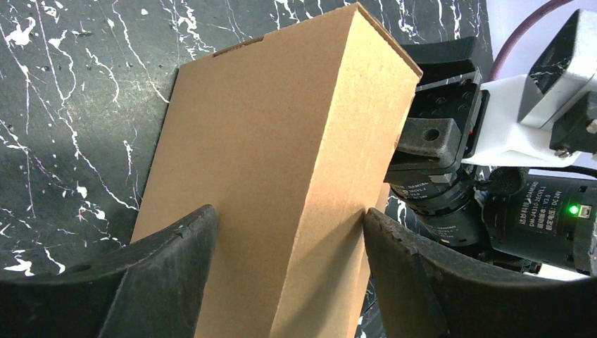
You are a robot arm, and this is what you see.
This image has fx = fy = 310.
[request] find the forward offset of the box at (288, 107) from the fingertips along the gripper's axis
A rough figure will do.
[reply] Approx. 2 cm.
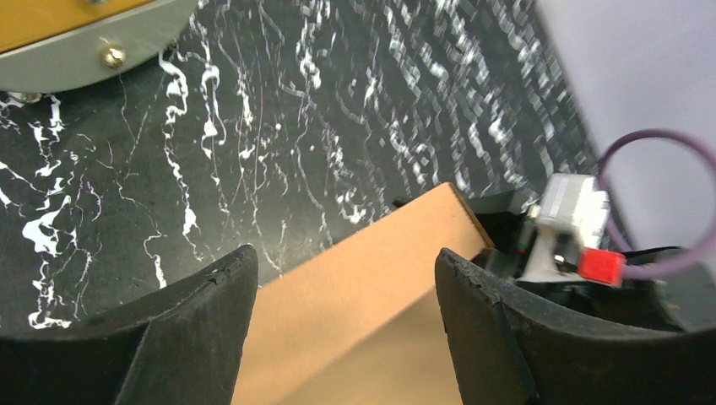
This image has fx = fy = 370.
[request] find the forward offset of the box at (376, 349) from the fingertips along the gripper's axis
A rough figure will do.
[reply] Approx. 6 cm.
